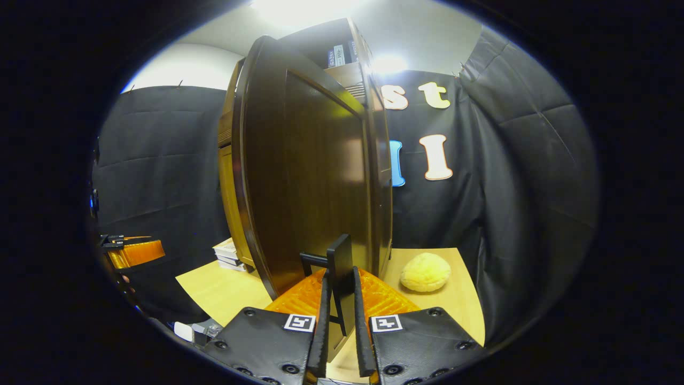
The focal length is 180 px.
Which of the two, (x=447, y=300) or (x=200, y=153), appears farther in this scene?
(x=200, y=153)

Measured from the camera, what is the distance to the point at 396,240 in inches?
39.08

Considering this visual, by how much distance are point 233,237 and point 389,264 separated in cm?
67.5

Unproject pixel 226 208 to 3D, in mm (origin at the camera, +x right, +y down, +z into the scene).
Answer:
(-450, 53, 549)

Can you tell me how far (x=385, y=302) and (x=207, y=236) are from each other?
1.39 metres

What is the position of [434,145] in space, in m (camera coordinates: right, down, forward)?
(0.523, -0.335, 0.848)

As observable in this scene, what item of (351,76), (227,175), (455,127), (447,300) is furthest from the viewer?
(455,127)

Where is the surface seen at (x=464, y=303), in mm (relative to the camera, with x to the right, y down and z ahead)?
(386, 388, 336)

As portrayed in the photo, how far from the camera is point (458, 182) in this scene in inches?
32.64

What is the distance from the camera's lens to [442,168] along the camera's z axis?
849 mm

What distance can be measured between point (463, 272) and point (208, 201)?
1572 mm

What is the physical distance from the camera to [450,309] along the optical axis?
0.34 m

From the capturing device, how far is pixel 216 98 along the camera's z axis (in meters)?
0.89

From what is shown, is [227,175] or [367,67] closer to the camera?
[367,67]

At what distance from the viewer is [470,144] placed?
769 mm

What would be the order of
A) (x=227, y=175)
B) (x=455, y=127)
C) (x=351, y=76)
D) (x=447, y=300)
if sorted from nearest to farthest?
(x=351, y=76), (x=447, y=300), (x=227, y=175), (x=455, y=127)

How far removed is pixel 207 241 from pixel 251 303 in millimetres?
895

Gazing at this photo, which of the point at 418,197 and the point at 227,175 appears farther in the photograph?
the point at 418,197

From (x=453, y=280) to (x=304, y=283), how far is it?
0.64m

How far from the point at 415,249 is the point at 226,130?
1019 millimetres

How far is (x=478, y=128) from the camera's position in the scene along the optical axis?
2.184 ft

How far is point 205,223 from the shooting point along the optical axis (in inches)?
37.58

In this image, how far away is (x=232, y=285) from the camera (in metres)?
0.50
